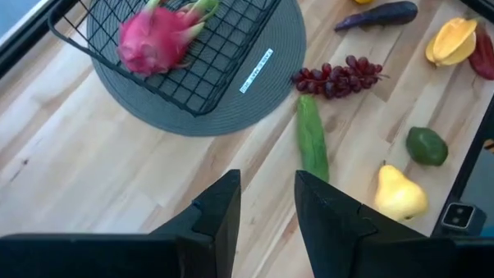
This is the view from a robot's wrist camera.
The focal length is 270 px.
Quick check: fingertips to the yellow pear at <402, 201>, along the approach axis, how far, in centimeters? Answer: 24 cm
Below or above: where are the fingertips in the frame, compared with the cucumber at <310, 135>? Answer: below
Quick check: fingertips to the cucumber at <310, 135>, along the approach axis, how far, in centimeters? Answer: 30 cm
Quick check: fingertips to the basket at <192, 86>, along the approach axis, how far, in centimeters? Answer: 34 cm
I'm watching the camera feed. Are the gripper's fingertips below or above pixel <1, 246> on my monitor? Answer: above
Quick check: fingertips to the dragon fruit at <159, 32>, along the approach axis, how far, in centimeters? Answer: 29 cm
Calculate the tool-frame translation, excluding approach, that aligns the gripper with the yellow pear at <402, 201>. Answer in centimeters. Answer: 22 cm to the right, 17 cm down
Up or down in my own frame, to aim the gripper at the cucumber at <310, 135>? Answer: down
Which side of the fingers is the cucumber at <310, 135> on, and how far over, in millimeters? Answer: 87 mm to the right
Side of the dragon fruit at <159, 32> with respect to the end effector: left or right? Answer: left
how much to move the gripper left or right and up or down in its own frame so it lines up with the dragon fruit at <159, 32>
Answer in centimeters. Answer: 13 cm to the left, 7 cm up
